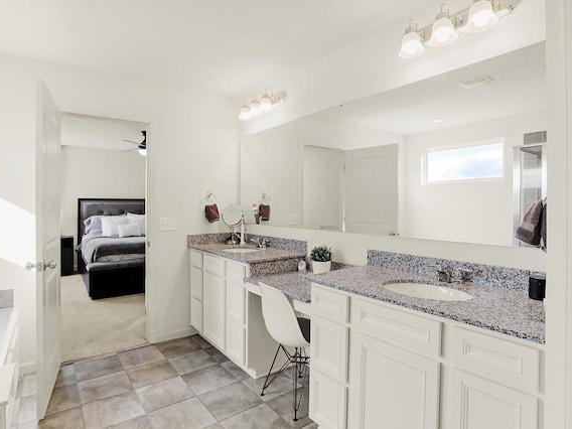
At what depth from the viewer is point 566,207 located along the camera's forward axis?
834 millimetres

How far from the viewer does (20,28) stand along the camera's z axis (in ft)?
6.96

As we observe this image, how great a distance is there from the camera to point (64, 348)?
118 inches

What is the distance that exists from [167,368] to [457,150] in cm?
255

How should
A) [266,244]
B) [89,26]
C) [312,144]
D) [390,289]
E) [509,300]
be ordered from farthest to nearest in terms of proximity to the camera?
[266,244], [312,144], [89,26], [390,289], [509,300]

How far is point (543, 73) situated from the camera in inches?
59.3

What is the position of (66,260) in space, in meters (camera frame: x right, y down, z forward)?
(-3.93, 0.82, 6.00)

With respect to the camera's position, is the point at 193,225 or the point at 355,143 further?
the point at 193,225

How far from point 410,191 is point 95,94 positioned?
2623mm

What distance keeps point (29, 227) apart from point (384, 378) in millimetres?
2703

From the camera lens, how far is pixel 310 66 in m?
2.69

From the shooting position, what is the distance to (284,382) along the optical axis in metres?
2.43

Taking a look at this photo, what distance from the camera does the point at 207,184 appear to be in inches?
134

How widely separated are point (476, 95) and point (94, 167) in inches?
266

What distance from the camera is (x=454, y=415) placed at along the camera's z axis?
1.22 m

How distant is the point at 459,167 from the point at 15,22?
109 inches

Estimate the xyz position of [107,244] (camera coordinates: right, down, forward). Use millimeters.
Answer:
(-2504, 415, 4693)

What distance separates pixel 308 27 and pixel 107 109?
6.03 ft

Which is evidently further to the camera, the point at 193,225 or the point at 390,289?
the point at 193,225

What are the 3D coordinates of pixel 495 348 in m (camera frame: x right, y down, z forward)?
(0.69, 0.44, 1.12)

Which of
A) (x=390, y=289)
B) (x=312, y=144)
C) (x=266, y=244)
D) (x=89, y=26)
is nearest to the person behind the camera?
(x=390, y=289)

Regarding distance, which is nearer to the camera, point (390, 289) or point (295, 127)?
point (390, 289)

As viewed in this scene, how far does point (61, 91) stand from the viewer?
2.69 metres
